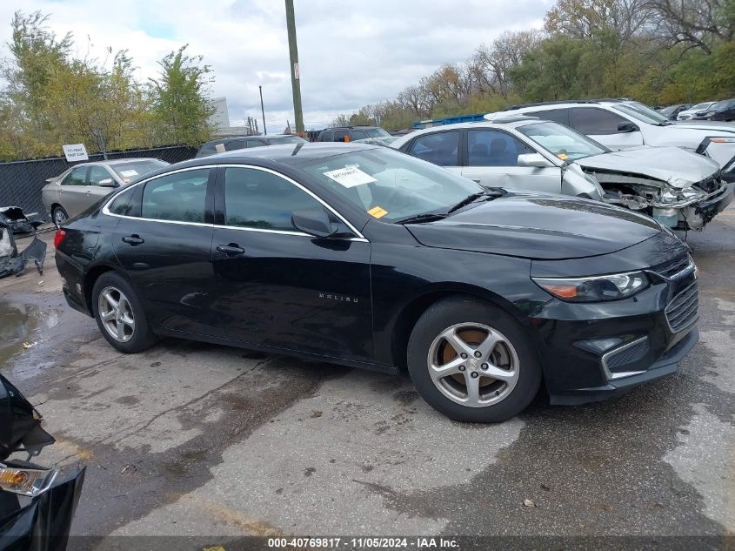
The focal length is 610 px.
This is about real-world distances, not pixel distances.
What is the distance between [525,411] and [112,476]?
2394 millimetres

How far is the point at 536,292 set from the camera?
10.4ft

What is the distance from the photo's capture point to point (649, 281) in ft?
10.6

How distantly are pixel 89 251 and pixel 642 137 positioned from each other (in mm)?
7955

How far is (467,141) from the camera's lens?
298 inches

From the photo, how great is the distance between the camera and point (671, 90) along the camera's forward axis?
40.6m

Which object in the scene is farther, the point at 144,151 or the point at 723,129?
the point at 144,151

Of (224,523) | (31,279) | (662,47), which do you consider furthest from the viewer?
(662,47)

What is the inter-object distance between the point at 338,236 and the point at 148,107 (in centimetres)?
2008

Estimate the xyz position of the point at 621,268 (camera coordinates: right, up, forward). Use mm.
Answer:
(1329, 36, 3182)

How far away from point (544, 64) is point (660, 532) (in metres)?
44.8

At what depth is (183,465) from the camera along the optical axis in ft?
11.2

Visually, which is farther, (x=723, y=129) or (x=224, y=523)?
(x=723, y=129)

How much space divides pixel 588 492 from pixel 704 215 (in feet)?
15.2

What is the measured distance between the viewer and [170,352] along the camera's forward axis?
5.26 m

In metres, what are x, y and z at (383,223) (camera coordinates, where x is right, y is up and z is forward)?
(0.10, 0.32, 3.75)

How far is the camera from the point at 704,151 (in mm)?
8992

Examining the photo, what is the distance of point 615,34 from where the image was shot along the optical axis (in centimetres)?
3969

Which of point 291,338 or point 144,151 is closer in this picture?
point 291,338

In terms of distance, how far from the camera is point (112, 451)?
3.66m

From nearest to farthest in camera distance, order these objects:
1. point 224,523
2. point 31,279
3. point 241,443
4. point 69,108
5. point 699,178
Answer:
point 224,523 → point 241,443 → point 699,178 → point 31,279 → point 69,108

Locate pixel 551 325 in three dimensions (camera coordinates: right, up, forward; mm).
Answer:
(945, -255, 3131)

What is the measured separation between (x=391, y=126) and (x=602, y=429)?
177ft
